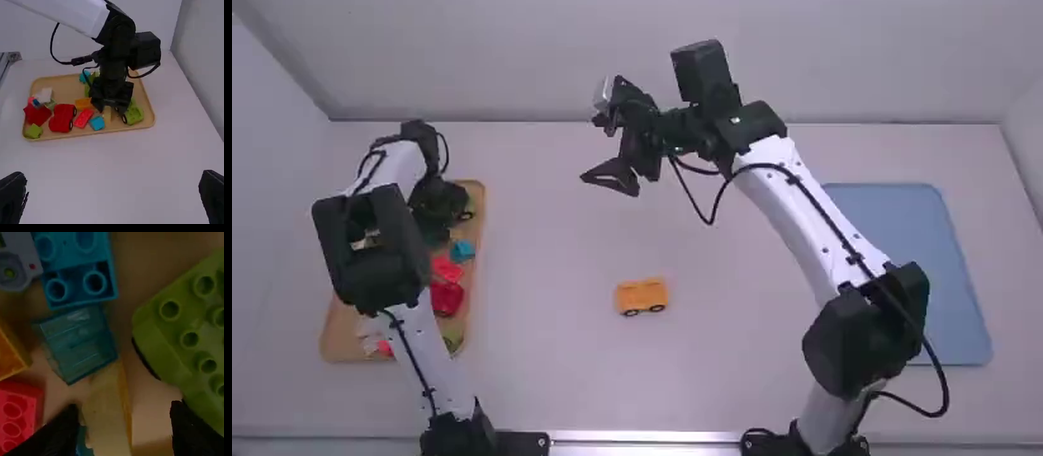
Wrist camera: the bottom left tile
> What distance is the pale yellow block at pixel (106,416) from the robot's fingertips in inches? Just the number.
0.5
